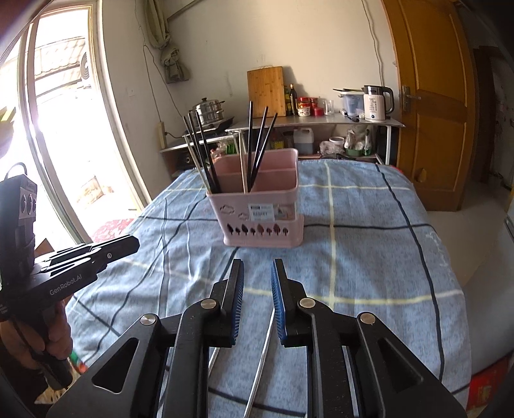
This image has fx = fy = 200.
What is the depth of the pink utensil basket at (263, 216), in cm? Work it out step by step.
Actual size ~ 13.9 cm
Edges: (211, 205), (297, 197)
Size in the image = sqrt((297 - 211)**2 + (205 - 197)**2) = 86 px
Depth = focal length * actual size / size in the image = 200 * 13.9 / 86 = 32.3 cm
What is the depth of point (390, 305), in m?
0.198
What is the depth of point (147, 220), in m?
0.500
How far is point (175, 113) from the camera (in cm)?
155.0
